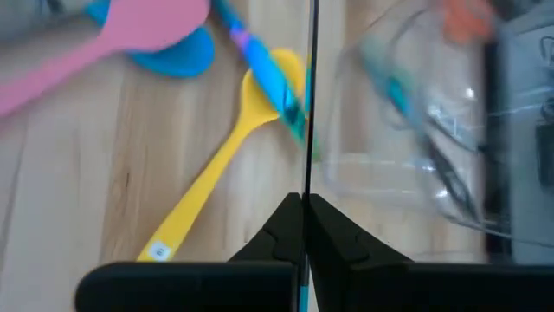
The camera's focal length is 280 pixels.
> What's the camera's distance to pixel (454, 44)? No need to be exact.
34 cm.
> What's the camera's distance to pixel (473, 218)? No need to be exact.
33 cm.
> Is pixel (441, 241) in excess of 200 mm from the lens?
Yes.
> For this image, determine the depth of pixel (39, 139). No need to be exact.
16 cm.
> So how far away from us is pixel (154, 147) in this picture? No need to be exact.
19 cm.
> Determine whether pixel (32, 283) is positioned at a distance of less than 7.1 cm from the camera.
No.
